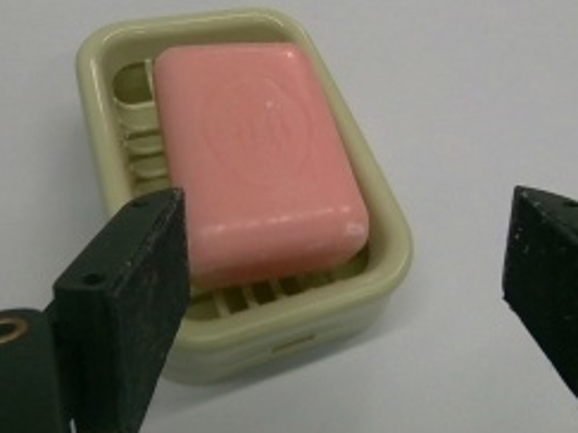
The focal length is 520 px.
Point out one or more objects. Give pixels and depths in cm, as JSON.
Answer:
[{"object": "pink soap bar", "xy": [258, 158], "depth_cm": 14.6}, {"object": "pale cream soap dish", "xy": [386, 220], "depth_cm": 15.8}]

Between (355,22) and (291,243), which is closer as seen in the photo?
(291,243)

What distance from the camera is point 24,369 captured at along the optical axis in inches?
2.40

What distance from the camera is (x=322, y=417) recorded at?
0.159m

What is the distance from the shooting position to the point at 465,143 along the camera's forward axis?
22.2 cm

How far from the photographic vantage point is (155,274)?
0.275 ft

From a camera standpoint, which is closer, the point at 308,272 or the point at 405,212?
the point at 308,272

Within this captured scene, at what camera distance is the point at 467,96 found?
0.773 feet

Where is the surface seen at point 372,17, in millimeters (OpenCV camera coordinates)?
(41, -99, 252)

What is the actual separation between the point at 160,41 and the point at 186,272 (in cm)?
11.5

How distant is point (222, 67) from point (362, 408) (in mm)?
114

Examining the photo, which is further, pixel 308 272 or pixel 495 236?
pixel 495 236

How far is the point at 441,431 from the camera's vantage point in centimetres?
16.3

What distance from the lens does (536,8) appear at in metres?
0.277

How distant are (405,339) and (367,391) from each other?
2.3 cm

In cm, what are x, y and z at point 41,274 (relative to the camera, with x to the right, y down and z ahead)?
(-7.9, 1.8, 16.6)

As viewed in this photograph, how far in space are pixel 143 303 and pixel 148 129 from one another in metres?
0.113

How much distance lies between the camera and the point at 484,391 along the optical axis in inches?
6.72
